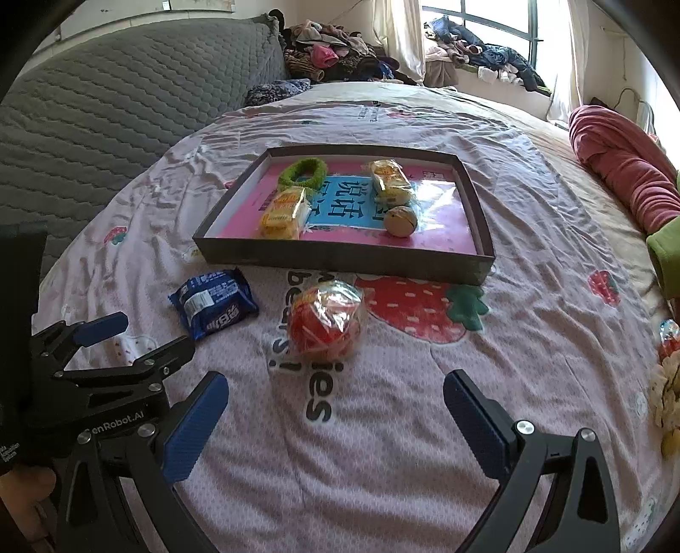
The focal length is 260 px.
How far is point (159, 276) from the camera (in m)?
0.25
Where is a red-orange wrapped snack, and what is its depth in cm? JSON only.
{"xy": [326, 322], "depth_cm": 14.9}
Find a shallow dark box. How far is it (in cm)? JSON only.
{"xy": [340, 257], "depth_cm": 23.3}
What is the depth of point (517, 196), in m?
0.30
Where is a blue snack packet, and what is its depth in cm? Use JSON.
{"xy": [213, 303], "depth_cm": 20.3}
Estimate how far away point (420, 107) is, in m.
0.61
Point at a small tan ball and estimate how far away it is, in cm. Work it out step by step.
Pixel: (400, 220)
Edge pixels: (399, 238), (401, 206)
Size in the image = √((401 - 399)² + (238 - 206)²) = 32 px
True size ≈ 3.2 cm
Distance = focal length × true size / size in the image = 260 × 3.2 / 32 = 26.0 cm
